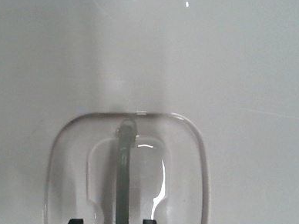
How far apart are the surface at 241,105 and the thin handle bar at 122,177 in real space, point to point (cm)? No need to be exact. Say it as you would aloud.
Eight centimetres.

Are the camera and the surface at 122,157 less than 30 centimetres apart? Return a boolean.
True

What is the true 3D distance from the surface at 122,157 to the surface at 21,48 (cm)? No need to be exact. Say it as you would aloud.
Eight centimetres.

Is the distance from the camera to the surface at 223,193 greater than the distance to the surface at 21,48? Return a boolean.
True

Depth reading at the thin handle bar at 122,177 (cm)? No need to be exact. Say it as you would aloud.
Seventeen centimetres.

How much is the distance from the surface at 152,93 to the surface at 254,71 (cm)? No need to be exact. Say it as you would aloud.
Six centimetres.

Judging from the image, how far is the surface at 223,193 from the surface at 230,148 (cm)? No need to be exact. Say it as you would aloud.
Three centimetres.

